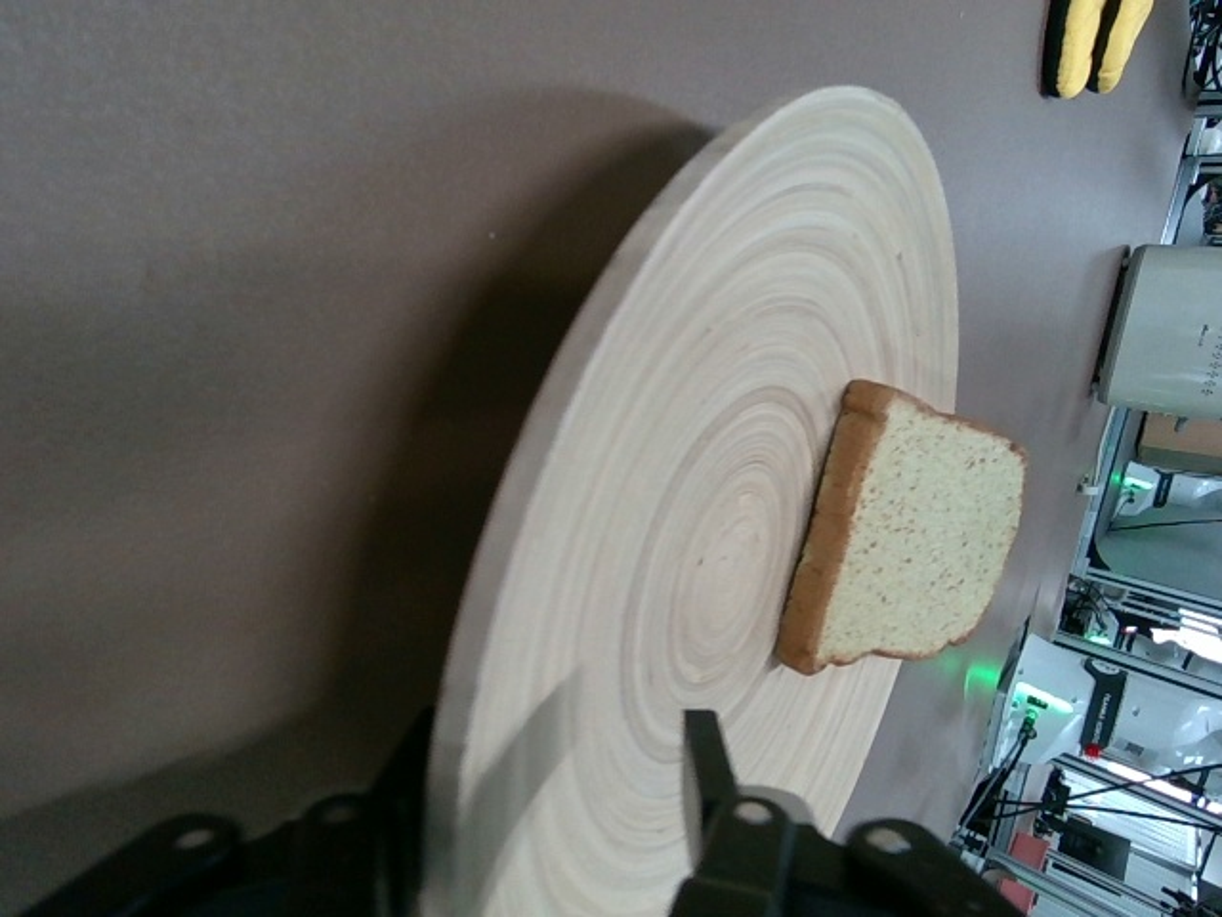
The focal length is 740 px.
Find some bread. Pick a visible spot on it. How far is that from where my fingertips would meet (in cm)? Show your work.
Where the fingertips would meet: pixel (570, 746), depth ≈ 16.4 cm
Bread: pixel (919, 505), depth ≈ 29.5 cm
Forward = object depth - fingertip depth = 29.5 - 16.4 = 13.1 cm
Right of the fingertips ≈ 13.1 cm
Down from the fingertips ≈ -4.7 cm
Straight-line distance = √(forward² + right² + down²) = √(13.1² + 13.1² + (-4.7)²) = 19.1 cm
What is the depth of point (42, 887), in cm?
11.4
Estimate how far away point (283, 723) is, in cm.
14.0
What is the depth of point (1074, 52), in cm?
47.2
